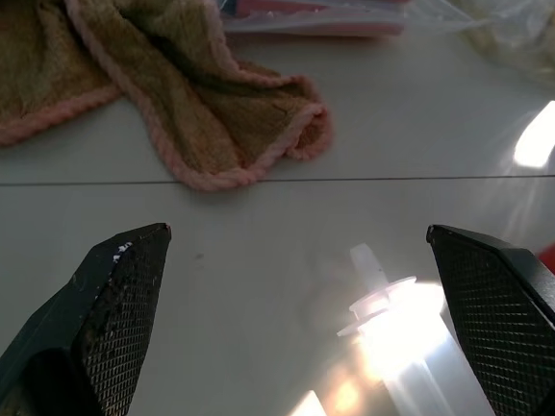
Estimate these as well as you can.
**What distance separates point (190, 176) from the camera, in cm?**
About 22.3 centimetres

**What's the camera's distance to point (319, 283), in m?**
About 0.208 metres

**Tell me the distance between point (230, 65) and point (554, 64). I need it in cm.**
About 37.9 centimetres

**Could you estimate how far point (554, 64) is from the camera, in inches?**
About 16.6 inches

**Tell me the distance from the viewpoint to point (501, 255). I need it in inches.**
About 3.0 inches

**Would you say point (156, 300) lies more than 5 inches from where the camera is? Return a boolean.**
False

